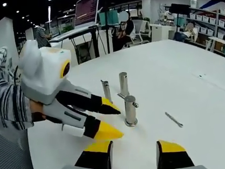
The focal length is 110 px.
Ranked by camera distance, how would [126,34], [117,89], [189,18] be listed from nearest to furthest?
[117,89] → [126,34] → [189,18]

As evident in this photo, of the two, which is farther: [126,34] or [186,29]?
[186,29]

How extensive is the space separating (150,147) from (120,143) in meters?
0.06

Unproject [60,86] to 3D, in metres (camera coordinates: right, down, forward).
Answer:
(-0.084, 0.002, 0.165)

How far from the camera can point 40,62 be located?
0.374 ft

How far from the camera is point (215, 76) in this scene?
31.9cm

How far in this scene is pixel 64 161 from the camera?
15.8cm

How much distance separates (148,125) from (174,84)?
0.586 ft

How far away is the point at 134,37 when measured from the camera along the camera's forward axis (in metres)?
2.41

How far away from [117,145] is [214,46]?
16.115 ft

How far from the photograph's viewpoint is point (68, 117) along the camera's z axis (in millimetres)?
142

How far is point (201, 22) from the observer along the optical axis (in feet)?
9.96

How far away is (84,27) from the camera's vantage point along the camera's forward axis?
556mm

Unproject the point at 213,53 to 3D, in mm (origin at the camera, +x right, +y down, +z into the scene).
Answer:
(783, -271, 588)

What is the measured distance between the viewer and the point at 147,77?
360 mm

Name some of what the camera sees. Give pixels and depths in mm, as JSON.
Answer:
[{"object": "loose cotter pin", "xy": [174, 118], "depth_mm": 206}]

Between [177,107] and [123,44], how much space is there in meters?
2.30

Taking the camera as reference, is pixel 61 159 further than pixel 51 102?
Yes
